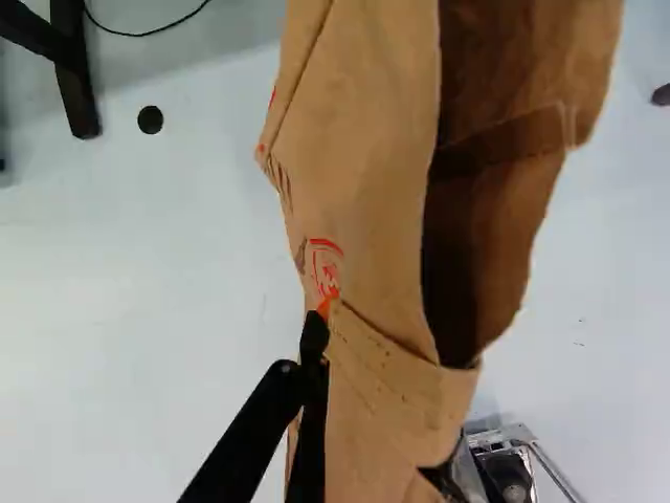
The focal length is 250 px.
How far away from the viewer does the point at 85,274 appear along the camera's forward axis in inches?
27.80

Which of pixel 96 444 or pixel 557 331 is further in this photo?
pixel 96 444

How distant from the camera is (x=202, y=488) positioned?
7.7 cm

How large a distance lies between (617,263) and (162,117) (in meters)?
1.241

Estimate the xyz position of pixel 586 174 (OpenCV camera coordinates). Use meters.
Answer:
(0.596, -0.215, 0.605)

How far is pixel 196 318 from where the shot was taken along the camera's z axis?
0.693 metres

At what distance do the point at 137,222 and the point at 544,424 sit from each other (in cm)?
124.0

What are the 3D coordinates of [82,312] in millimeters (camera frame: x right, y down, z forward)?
(-770, 150, 717)

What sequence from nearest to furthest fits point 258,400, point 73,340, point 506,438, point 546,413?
point 258,400 → point 506,438 → point 546,413 → point 73,340

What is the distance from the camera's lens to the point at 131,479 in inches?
29.73

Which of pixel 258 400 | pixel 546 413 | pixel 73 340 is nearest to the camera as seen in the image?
pixel 258 400

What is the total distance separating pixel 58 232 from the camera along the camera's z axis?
0.702 metres

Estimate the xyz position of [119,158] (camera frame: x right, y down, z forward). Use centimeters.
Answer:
(-61.5, -28.1, 67.3)

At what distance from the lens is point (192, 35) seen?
2.092 ft

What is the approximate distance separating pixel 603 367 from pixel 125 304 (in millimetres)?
1322

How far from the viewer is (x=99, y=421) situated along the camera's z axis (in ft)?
2.445

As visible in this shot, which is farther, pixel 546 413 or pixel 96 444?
pixel 96 444

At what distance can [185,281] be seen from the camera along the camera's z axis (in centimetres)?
68.7

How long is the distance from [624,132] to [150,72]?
4.014ft

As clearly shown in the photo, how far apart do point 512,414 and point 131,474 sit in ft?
3.765

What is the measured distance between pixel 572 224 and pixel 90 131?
1280mm

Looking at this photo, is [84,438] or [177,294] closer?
[177,294]

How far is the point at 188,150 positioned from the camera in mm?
659
